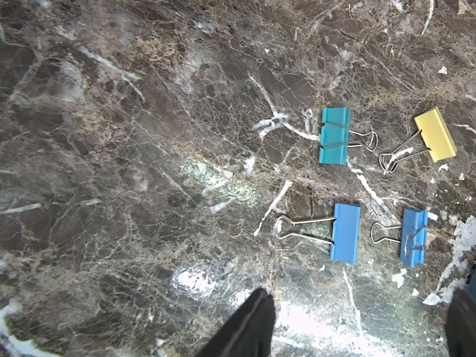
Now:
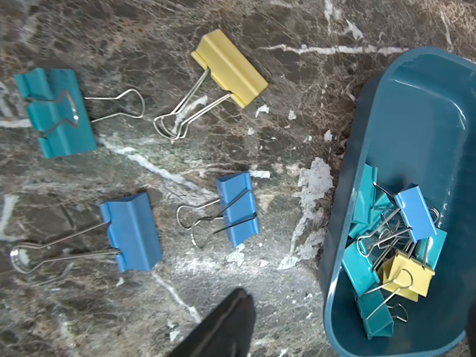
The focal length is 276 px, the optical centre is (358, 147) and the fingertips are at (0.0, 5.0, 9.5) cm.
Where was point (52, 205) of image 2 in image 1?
[306, 195]
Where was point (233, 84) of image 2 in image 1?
[434, 145]
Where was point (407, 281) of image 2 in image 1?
out of view
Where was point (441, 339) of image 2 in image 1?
out of view
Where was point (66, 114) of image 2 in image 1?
[345, 139]
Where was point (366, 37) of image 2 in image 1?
out of view
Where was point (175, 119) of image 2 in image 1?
[390, 158]
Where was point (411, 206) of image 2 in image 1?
out of view
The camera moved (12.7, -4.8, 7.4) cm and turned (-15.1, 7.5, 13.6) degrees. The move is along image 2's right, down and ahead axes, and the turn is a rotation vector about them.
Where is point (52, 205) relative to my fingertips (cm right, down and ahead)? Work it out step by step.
Match in image 1: (306, 195)
Lens distortion: small
Corrected for the turn = (306, 195) rotated by (15.1, -7.5, -13.6) degrees = (273, 138)
Parallax in x = 273 - 52 = 221 px
Pixels from centre = 273 - 358 = -85 px
Depth = (focal length × move right - pixels from centre × move ahead) / parallax = (276 × 12.7 - (-85) × 7.4) / 221 = (3505.2 - (-629)) / 221 = 4134.2 / 221 = 18.7 cm
Right of the camera ≈ -20.8 cm
Down from the camera ≈ 3.7 cm
Offset = (right, down, depth) - fingertips = (-20.8, 3.7, 18.7) - (0.0, 5.0, 9.5) = (-20.8, -1.3, 9.2) cm
Between the fingers? no
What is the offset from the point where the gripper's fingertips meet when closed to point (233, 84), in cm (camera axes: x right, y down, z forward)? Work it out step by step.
Match in image 1: (434, 145)
Lens distortion: small
Corrected for the turn = (434, 145) rotated by (15.1, -7.5, -13.6) degrees = (388, 58)
Parallax in x = 388 - 233 = 155 px
Pixels from centre = 388 - 358 = 30 px
Depth = (focal length × move right - pixels from centre × move ahead) / parallax = (276 × 12.7 - 30 × 7.4) / 155 = (3505.2 - 222) / 155 = 3283.2 / 155 = 21.2 cm
Right of the camera ≈ -9.6 cm
Down from the camera ≈ -4.6 cm
Offset = (right, down, depth) - fingertips = (-9.6, -4.6, 21.2) - (0.0, 5.0, 9.5) = (-9.6, -9.6, 11.7) cm
Between the fingers? no
